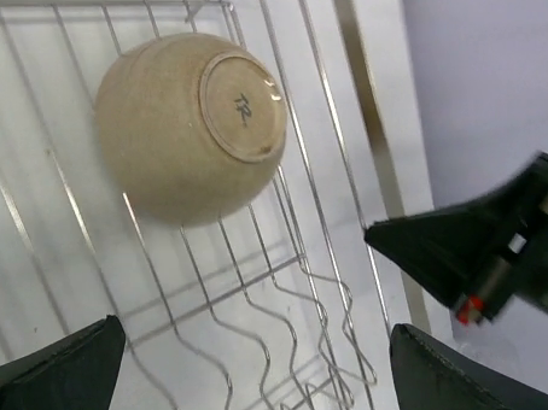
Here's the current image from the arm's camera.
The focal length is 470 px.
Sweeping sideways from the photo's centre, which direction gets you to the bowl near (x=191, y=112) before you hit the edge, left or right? left
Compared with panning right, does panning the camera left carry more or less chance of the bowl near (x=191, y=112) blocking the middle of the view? more
